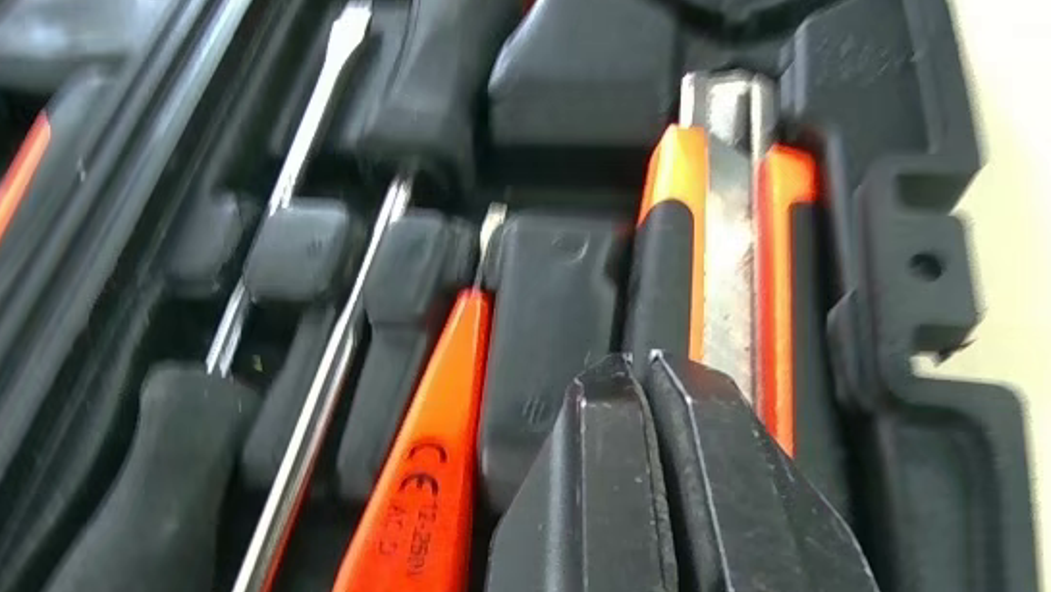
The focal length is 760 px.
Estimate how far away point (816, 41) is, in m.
0.137
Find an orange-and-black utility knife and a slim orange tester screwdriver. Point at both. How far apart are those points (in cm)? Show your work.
Orange-and-black utility knife: at (724, 261), depth ≈ 12.2 cm
Slim orange tester screwdriver: at (398, 554), depth ≈ 10.4 cm
Difference across the image ≈ 6.4 cm
Depth difference = 12.2 − 10.4 = 1.8 cm
Total distance = √(difference across the image² + depth difference²) = √(6.4² + 1.8²) = 6.6 cm
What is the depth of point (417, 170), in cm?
13.9
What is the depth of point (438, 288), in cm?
12.3
